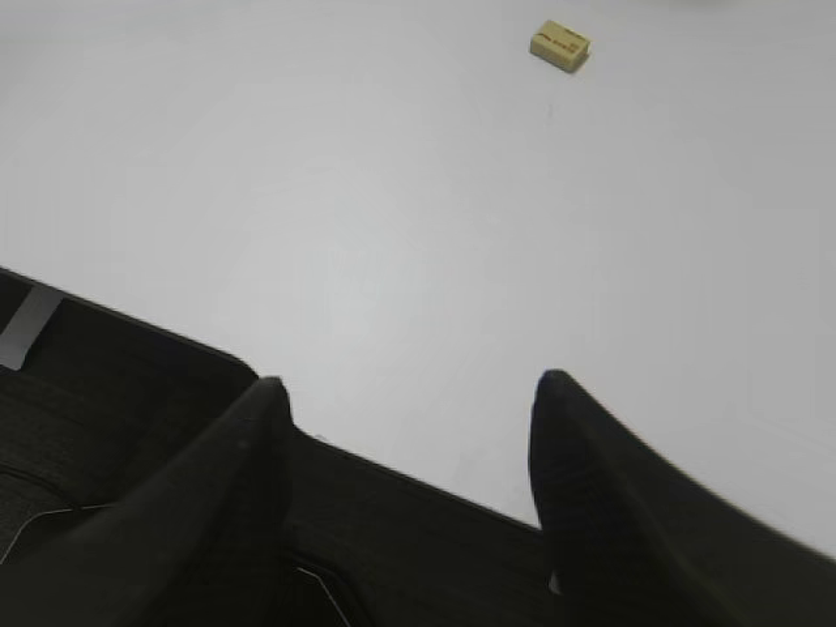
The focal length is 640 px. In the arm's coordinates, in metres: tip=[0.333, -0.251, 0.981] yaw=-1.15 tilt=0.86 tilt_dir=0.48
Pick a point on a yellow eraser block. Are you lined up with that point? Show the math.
Yellow eraser block: at (555, 45)
Spot straight below the gripper: (445, 562)
Error right in the picture: about 0.082 m
Error up in the picture: about 0.273 m
Picture right, in the arm's axes = (cos(yaw), sin(yaw)) = (cos(-1.15), sin(-1.15)) = (0.408, -0.913)
Picture up, in the arm's axes = (-sin(yaw), cos(yaw)) = (0.913, 0.408)
Move = error right * picture right + error up * picture up = 0.082 * (0.408, -0.913) + 0.273 * (0.913, 0.408) = (0.283, 0.037) m
Target = tip + move = (0.333, -0.251) + (0.283, 0.037) = (0.616, -0.214) m
Distance to move = sqrt(0.283^2 + 0.037^2) = 0.285 m
Lined up (within 0.02 m)? 0.285 >= 0.02, so no
